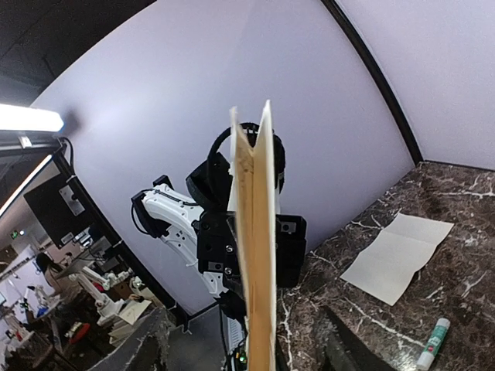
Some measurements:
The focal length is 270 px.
To point straight at the green-and-white glue stick, the robot's hand shifts in its camera picture down.
